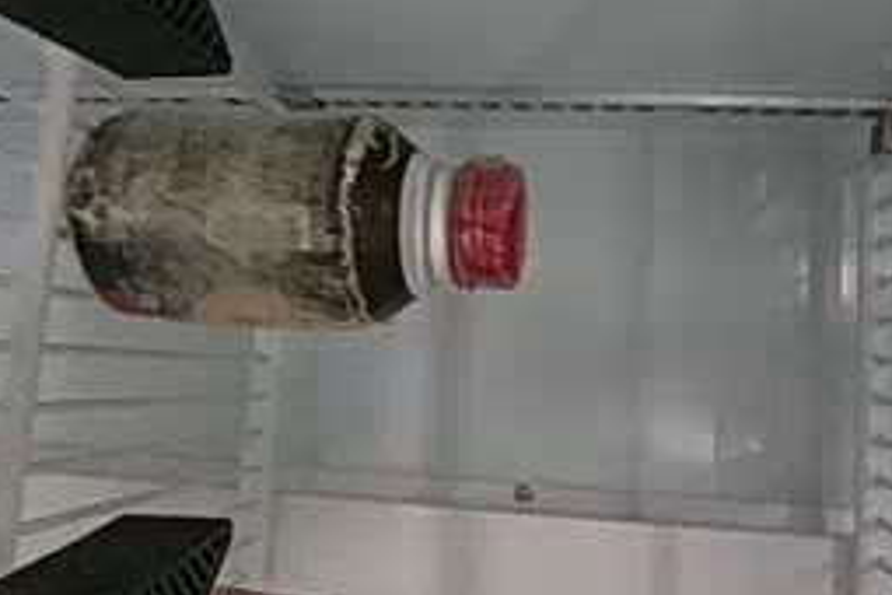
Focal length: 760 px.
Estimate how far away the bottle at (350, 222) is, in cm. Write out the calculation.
Real size ≈ 12.9 cm
Endpoints: (66, 212), (524, 229)
Size in pixels = √((524 − 66)² + (229 − 212)²) = 458 px
Distance from the camera = focal length × real size ÷ size in pixels = 760 × 12.9 ÷ 458 = 21.4 cm
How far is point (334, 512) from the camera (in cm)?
36.1
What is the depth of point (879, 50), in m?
0.278
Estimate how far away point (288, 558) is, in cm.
36.1
